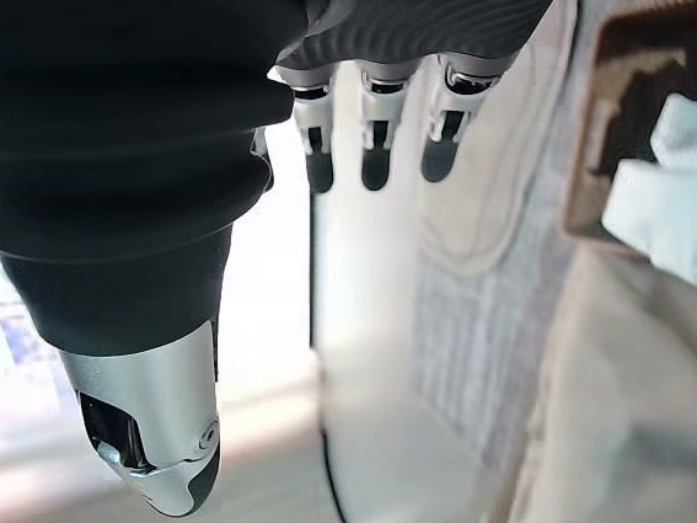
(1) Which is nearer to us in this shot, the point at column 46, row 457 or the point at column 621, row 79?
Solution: It looks like the point at column 621, row 79 is nearer.
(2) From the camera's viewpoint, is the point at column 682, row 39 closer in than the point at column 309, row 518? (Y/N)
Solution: Y.
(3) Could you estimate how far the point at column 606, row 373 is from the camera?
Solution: Depth: 44 centimeters.
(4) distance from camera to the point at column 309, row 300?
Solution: It's 234 centimeters away.
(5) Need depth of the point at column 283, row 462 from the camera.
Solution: Estimated at 236 centimeters.
